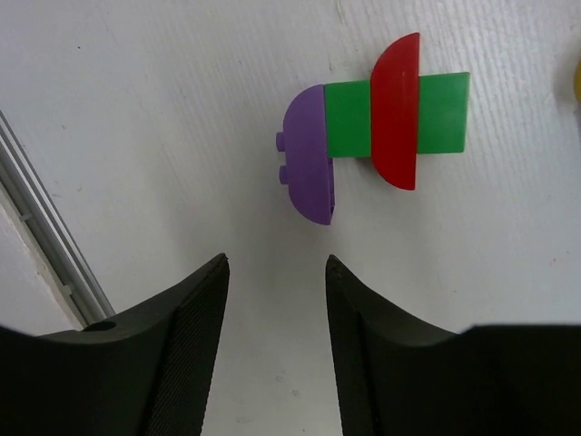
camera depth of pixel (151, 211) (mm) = 222
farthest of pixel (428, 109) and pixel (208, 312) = pixel (428, 109)
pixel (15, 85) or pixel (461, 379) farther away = pixel (15, 85)
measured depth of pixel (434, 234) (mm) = 194
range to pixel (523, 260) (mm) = 190
